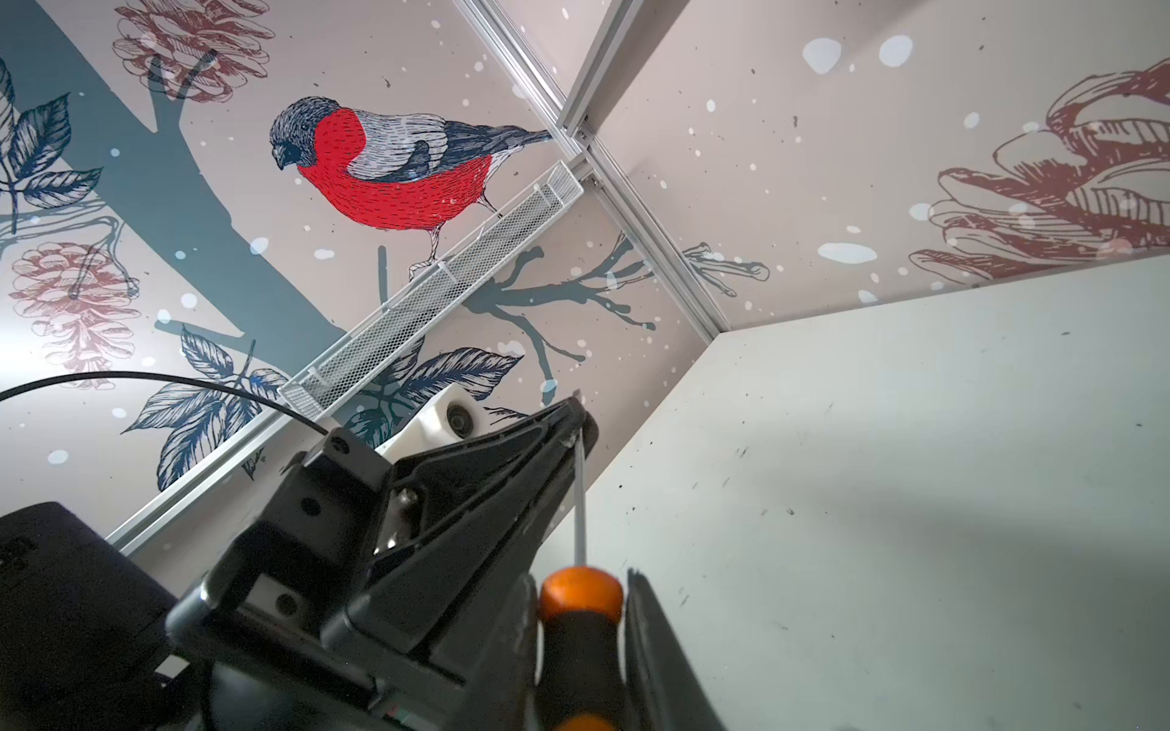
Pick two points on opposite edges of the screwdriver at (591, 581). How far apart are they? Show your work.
Physical size ≈ 1.6 cm
Opposite edges: (544, 581), (618, 581)
Size in pixels = 618 − 544 = 74 px
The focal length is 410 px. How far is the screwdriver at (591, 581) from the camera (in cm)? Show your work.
Depth = focal length × physical size / size in pixels = 410 × 1.6 / 74 = 8.9 cm
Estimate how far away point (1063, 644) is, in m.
0.178
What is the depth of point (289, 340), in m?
0.558
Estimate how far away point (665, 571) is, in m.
0.378
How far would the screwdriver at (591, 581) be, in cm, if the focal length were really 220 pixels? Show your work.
Depth = focal length × physical size / size in pixels = 220 × 1.6 / 74 = 4.8 cm
